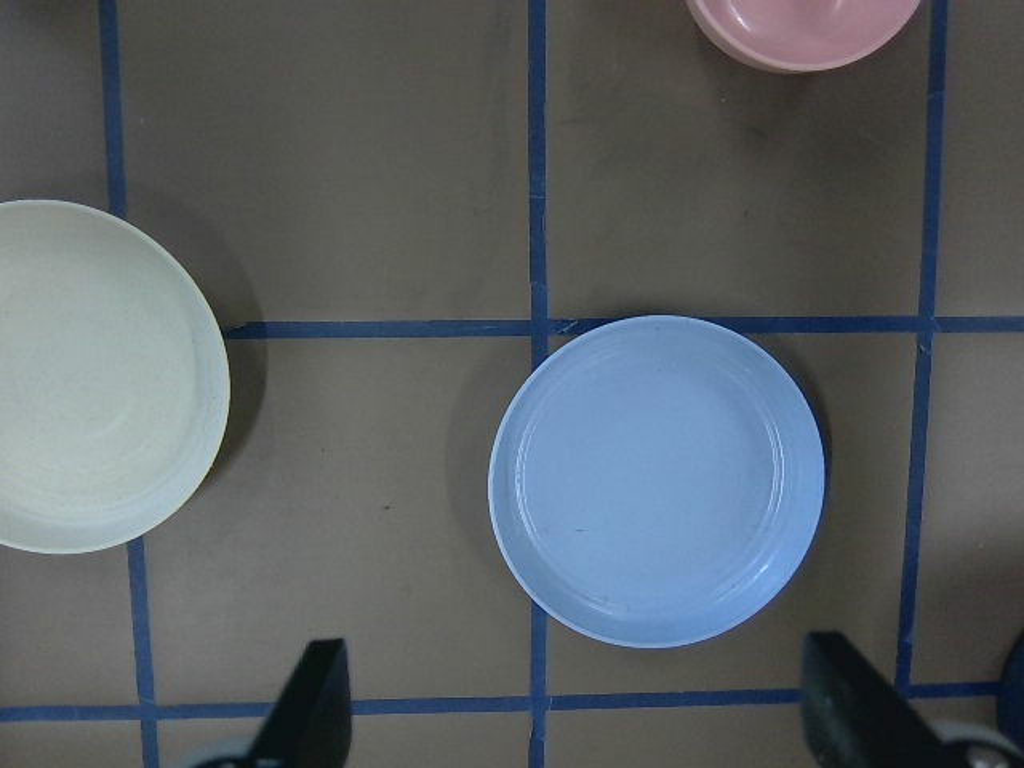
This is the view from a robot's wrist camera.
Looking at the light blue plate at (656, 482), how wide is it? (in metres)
0.202 metres
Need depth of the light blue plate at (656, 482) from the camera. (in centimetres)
46.1 centimetres
